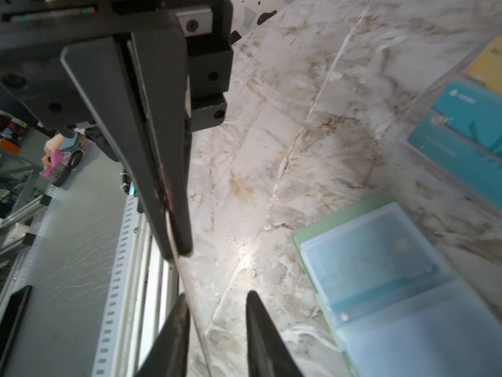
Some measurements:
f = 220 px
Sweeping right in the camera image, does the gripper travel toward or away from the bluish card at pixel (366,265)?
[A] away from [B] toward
B
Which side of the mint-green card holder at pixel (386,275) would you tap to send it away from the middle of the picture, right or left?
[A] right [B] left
B
